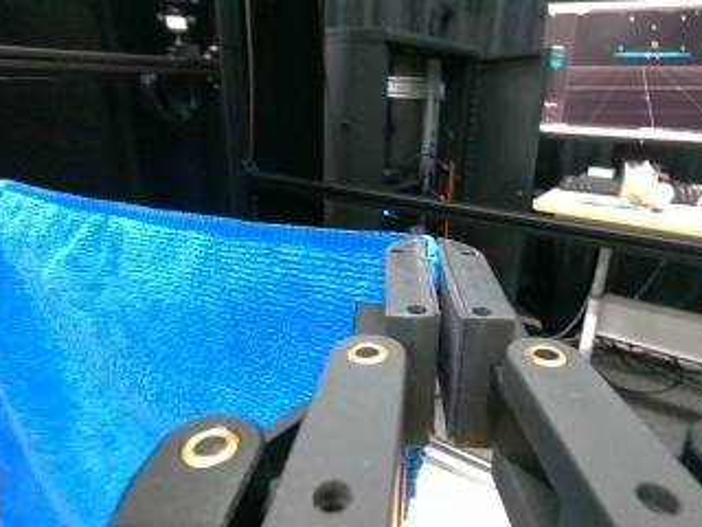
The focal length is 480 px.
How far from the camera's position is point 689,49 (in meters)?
1.14

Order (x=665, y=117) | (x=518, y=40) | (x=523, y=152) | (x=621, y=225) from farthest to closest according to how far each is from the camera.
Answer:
(x=518, y=40) > (x=523, y=152) > (x=665, y=117) > (x=621, y=225)

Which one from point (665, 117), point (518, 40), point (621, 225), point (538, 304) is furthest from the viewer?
point (538, 304)

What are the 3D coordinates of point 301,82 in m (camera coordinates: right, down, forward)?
(-0.154, -0.573, 1.523)

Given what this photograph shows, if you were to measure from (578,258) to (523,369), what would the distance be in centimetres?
191.4

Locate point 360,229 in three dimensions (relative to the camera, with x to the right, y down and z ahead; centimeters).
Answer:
(3.5, -11.3, 158.6)

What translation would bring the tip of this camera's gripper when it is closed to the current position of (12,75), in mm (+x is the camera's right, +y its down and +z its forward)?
(-724, -401, 938)

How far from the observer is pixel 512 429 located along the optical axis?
0.237ft

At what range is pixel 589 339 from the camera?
57.04 inches

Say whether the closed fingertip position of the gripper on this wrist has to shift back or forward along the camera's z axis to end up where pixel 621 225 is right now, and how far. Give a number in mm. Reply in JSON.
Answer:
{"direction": "forward", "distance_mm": 831}

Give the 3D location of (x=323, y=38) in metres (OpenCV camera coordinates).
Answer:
(-0.084, -0.707, 1.505)

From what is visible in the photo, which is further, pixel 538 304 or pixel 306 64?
pixel 538 304

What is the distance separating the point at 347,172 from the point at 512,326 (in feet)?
4.99

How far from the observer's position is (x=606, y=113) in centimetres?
127.7

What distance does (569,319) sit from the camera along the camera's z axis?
6.106 feet

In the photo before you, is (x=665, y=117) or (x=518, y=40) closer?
(x=665, y=117)

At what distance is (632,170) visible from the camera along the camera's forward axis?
3.381 ft

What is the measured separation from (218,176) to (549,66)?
3.381ft

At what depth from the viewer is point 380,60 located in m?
1.39

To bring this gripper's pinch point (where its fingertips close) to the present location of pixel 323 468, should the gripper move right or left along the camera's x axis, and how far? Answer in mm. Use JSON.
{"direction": "left", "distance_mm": 21}

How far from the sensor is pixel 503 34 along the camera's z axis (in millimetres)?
1729

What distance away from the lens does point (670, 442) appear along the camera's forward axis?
52.92 inches

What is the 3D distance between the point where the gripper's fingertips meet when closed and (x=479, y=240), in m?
1.78

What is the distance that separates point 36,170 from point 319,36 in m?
0.89

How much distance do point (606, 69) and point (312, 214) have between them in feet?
3.08

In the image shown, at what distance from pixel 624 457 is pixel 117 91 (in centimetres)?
139.5

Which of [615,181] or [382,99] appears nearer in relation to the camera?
[615,181]
